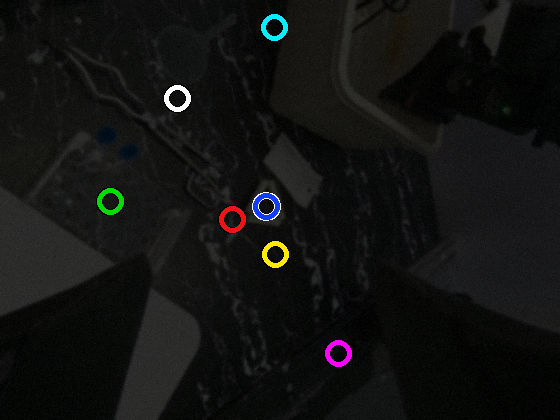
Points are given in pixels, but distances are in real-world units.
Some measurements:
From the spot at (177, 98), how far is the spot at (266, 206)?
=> 0.174 m.
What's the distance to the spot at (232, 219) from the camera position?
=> 0.463 m.
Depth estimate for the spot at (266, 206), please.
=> 0.499 m.
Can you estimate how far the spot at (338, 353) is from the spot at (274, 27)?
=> 0.489 m.
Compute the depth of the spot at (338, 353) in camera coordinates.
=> 0.591 m.
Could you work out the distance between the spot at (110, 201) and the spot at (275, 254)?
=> 0.225 m.
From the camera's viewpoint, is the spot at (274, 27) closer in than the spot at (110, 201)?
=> No.
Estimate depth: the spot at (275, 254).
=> 0.508 m.
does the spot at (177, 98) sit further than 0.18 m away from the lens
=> Yes.
